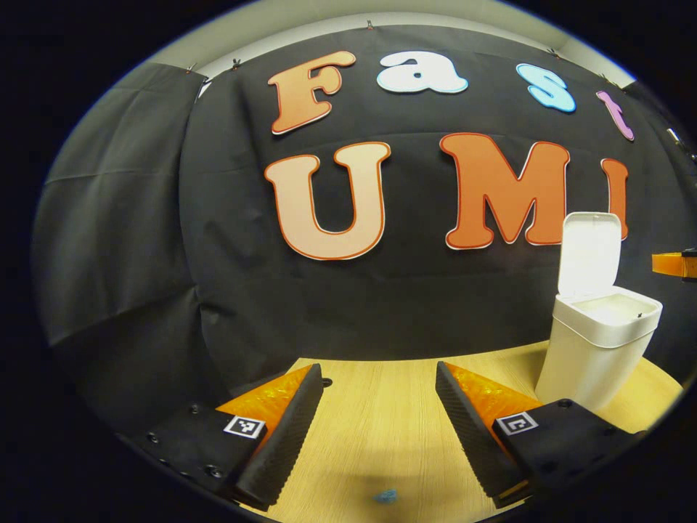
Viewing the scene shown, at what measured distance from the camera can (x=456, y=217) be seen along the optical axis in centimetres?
44.0

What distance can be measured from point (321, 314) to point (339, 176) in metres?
0.368

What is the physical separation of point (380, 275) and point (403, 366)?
0.856ft

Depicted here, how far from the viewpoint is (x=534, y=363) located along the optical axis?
14.69 inches

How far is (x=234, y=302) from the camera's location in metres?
0.537

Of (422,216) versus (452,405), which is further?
(422,216)

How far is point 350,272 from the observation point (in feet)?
1.694

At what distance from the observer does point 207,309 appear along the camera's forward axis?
49.8cm

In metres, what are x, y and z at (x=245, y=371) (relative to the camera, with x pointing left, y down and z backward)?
(0.297, 0.341, -0.537)

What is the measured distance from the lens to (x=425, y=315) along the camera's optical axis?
499mm

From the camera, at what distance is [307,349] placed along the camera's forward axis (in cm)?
57.8

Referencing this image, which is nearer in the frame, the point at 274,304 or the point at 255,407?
the point at 255,407

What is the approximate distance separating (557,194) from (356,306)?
58.4 centimetres

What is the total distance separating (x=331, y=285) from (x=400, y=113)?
484 mm

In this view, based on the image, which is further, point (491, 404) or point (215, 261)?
point (215, 261)

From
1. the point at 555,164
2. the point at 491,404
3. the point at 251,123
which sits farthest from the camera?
the point at 251,123

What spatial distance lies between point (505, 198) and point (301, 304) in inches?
21.71

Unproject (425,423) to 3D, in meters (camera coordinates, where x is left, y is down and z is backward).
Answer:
(-0.121, 0.319, -0.293)

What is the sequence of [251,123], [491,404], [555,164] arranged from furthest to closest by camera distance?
[251,123] → [555,164] → [491,404]

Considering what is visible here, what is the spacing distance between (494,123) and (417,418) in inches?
28.81

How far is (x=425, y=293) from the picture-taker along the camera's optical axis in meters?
0.489

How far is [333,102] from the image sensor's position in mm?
458

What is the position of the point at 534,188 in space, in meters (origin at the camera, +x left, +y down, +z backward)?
(-0.413, -0.194, -0.376)
